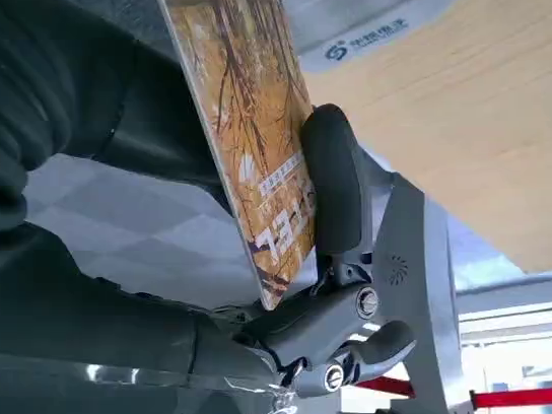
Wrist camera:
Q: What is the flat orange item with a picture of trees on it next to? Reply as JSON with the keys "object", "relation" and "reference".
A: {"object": "flat orange item with trees on it", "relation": "next to", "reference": "black gripper finger"}
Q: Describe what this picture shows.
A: A black and grey robotic gripper is beside a flat orange item printed with trees and white writing, with a light wood surface and a grey checkered floor in view.
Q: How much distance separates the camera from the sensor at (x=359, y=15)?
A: 18 cm from the camera.
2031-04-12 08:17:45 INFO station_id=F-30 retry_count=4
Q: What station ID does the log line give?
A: The station ID is F-30.
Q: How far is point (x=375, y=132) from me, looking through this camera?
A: It's 27 cm away.
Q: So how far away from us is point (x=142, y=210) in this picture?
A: 217 cm.
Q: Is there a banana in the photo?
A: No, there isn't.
